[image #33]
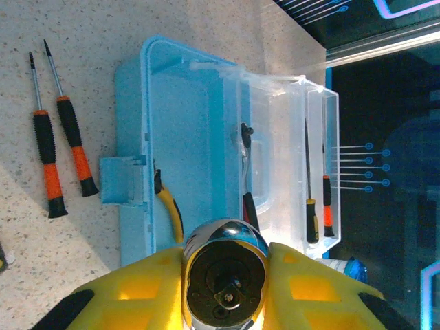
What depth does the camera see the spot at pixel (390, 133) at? Maybe 654 millimetres.
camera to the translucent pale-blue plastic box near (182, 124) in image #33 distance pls About 348 millimetres from the camera.
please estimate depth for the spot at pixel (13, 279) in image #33 I'd estimate 222 millimetres.
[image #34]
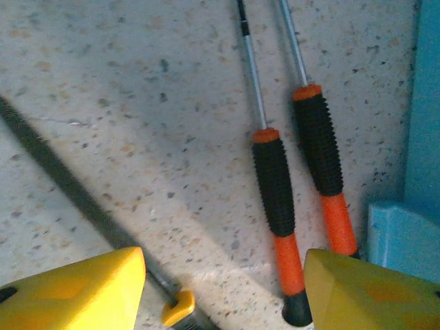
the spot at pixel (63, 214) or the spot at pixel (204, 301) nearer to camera The nearer one is the spot at pixel (63, 214).
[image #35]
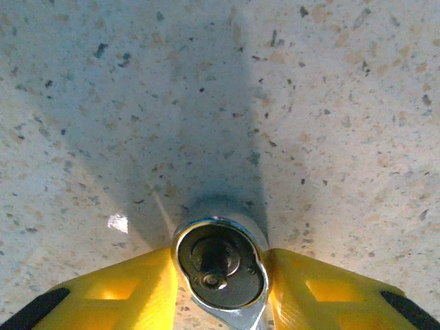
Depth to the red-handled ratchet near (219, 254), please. The camera is 76 millimetres from the red-handled ratchet near (219, 254).
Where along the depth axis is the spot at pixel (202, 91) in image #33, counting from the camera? Estimated at 375 millimetres.
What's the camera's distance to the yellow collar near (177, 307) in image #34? Maybe 119 millimetres.
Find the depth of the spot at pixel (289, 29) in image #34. The camera is 100 millimetres from the spot at pixel (289, 29) in image #34.
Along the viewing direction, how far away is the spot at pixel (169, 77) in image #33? It's about 331 millimetres away.
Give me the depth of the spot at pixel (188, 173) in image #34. It's about 112 millimetres away.
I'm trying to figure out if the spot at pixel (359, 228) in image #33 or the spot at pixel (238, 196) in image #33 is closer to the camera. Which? The spot at pixel (238, 196) in image #33, it seems.
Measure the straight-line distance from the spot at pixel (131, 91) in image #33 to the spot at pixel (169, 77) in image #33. approx 95 millimetres
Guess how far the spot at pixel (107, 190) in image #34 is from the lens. Estimated at 109 millimetres.
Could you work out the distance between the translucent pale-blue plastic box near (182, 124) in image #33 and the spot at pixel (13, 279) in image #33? Best guess: 231 millimetres.
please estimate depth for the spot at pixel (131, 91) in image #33 That's 248 millimetres.
